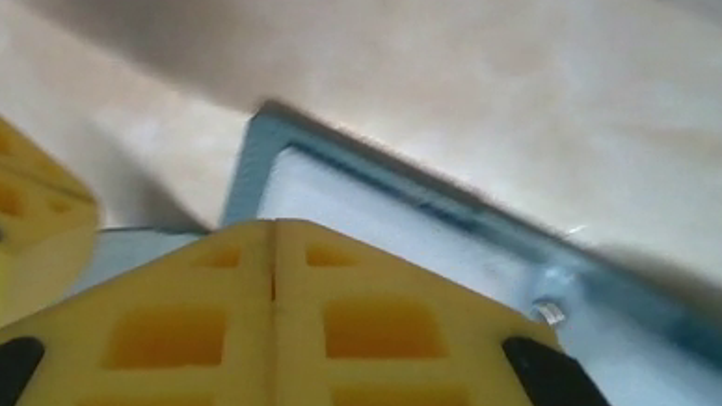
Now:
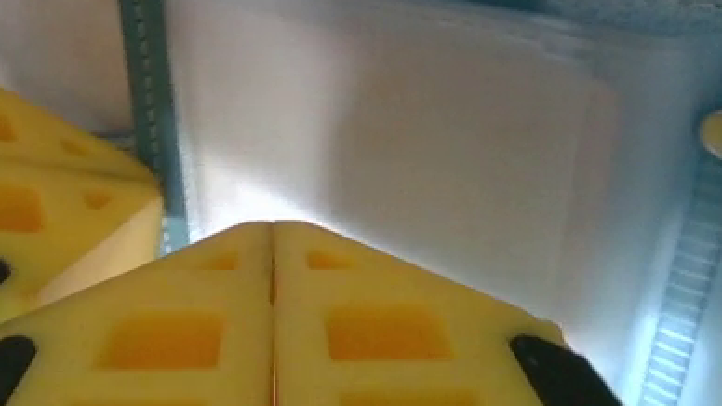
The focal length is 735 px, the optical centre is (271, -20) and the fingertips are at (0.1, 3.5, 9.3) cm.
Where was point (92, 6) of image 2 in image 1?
[214, 155]
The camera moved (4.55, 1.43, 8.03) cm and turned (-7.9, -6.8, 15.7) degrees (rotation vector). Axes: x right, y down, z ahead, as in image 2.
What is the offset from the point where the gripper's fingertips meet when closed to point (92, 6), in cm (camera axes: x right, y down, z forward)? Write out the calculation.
Same point in image 1: (214, 155)
Lens distortion: small
With the camera's turn undone = (214, 155) rotated by (7.9, 6.8, -15.7) degrees = (335, 49)
Parallax in x = 335 − 92 = 243 px
Pixels from centre = 335 − 271 = 64 px
Depth = (focal length × move right − pixels from centre × move ahead) ÷ parallax = (735 × 4.55 − 64 × 8.03) ÷ 243 = (3344.25 − 513.92) ÷ 243 = 2830.33 ÷ 243 = 11.6 cm
Right of the camera = (x − centre x) × depth ÷ focal length = (92 − 271) × 11.6 ÷ 735 = -2.8 cm
Down from the camera = (y − centre y) × depth ÷ focal length = (6 − (-20)) × 11.6 ÷ 735 = 0.4 cm
From the fingertips = (right, down, depth) − fingertips = (-2.8, 0.4, 11.6) − (0.1, 3.5, 9.3) = (-2.9, -3.1, 2.3) cm
Between the fingers? no
